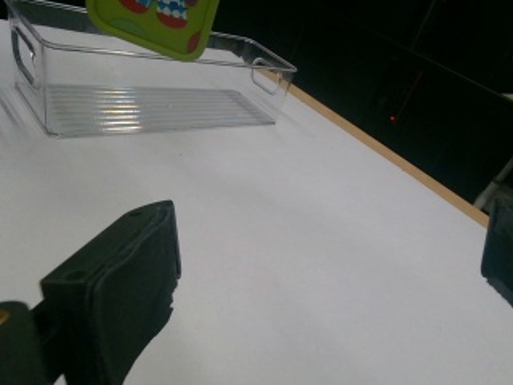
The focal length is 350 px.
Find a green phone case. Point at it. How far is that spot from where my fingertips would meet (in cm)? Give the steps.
Where the fingertips would meet: at (327, 219), depth ≈ 11.2 cm
Green phone case: at (165, 26), depth ≈ 22.7 cm
Ahead = object depth - fingertip depth = 22.7 - 11.2 = 11.5 cm
Right of the fingertips ≈ -9.7 cm
Down from the fingertips ≈ -11.8 cm
Straight-line distance = √(ahead² + right² + down²) = √(11.5² + (-9.7)² + (-11.8)²) = 19.1 cm
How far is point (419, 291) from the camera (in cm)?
27.7
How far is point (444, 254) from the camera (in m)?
0.338
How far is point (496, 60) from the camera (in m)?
1.404
